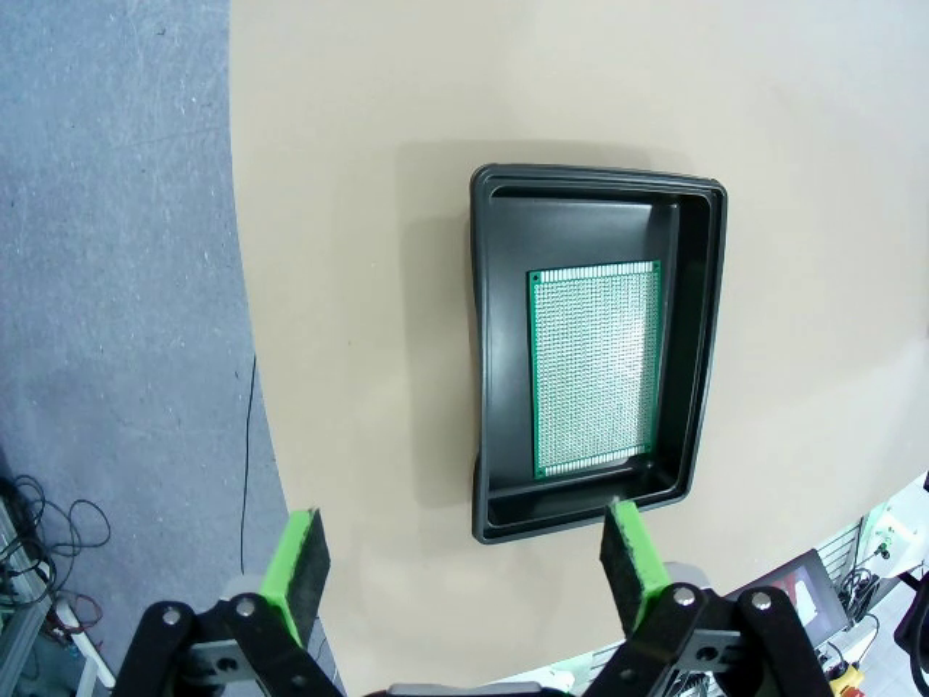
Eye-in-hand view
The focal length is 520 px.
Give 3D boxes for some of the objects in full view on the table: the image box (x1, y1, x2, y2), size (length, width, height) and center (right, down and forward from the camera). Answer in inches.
black plastic tray: [470, 164, 727, 543], [7.4, 5.5, 1.4], [2.6, 0.2, 10.4] in

